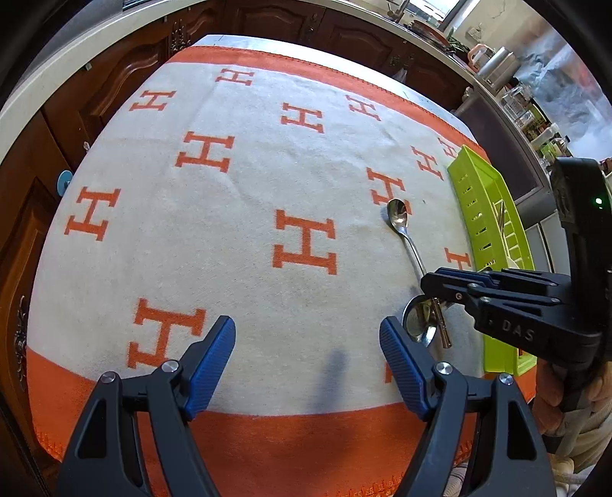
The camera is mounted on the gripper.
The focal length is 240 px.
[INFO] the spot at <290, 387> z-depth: 12.9 centimetres
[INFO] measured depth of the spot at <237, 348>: 12.9 centimetres
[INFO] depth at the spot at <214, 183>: 16.1 centimetres
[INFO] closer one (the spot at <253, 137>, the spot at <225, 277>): the spot at <225, 277>
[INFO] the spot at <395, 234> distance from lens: 19.6 centimetres
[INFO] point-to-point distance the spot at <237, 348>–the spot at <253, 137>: 17.2 centimetres
